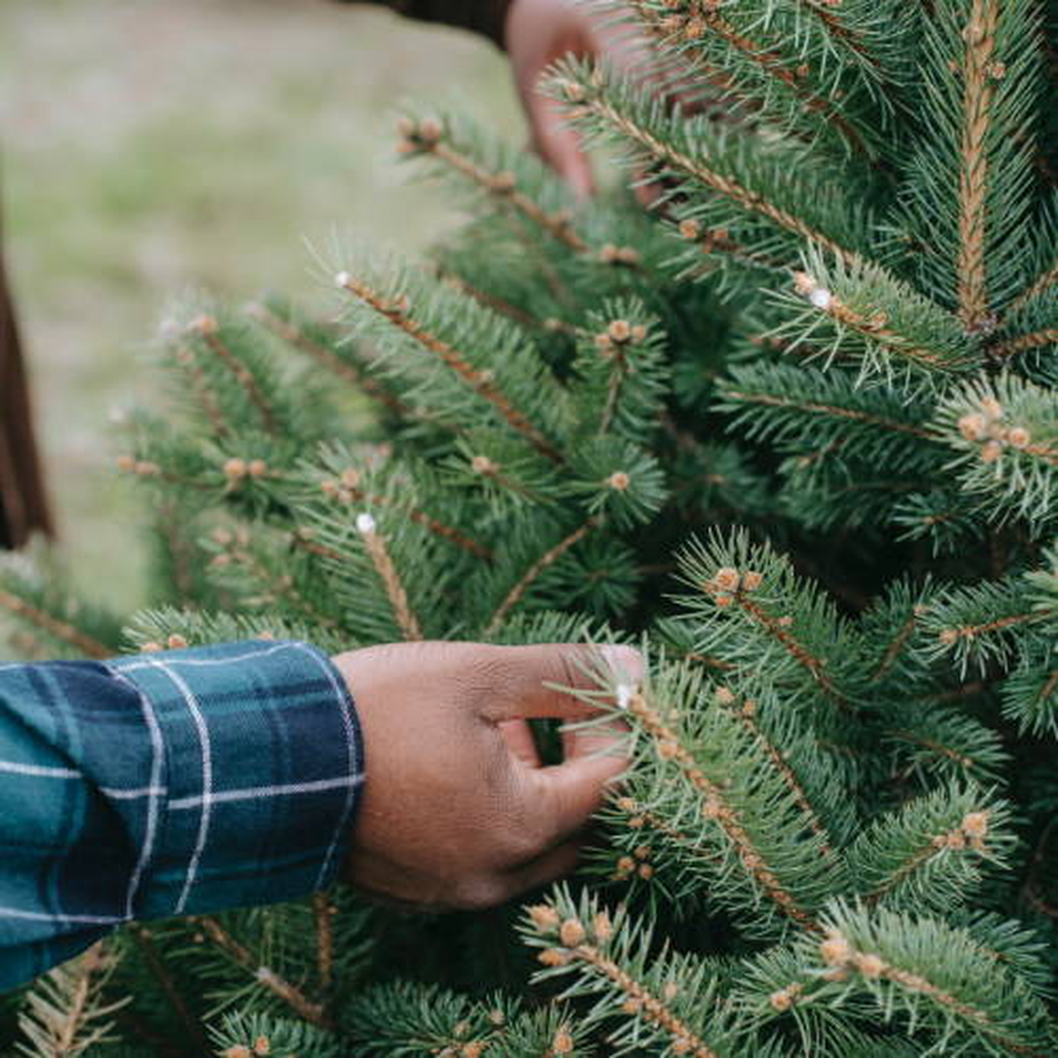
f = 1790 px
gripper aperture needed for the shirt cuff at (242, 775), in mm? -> 110
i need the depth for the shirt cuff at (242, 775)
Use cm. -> 72.5
